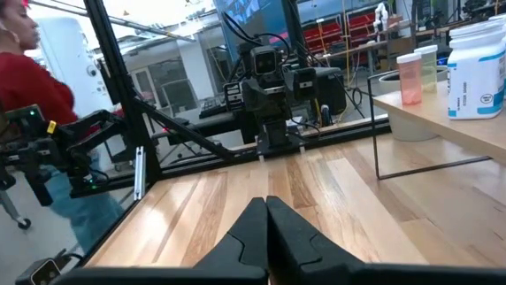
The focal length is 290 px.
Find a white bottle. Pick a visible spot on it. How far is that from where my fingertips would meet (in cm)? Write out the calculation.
Where the fingertips would meet: at (263, 211), depth: about 10.9 cm
White bottle: at (476, 60), depth: about 25.0 cm
Forward = object depth - fingertip depth = 25.0 - 10.9 = 14.1 cm
Right of the fingertips: about 20.1 cm
Down from the fingertips: about -10.8 cm
Total distance = sqrt(forward^2 + right^2 + down^2) = sqrt(14.1^2 + 20.1^2 + (-10.8)^2) = 26.8 cm
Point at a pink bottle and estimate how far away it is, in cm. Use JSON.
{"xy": [410, 63], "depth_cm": 36.0}
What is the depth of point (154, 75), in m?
4.524
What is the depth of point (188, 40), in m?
4.506
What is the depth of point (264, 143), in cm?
81.3
